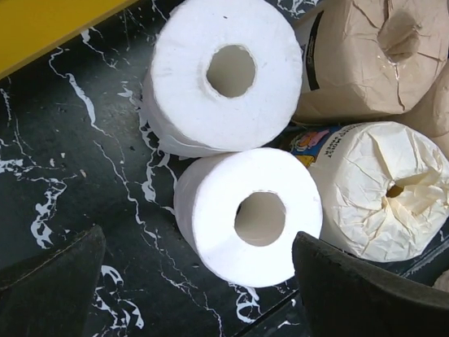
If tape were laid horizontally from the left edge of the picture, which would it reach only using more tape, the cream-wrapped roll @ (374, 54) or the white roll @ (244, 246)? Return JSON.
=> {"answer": "the cream-wrapped roll"}
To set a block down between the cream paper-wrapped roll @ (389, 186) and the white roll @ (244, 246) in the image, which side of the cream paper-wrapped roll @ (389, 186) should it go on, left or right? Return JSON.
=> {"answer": "left"}
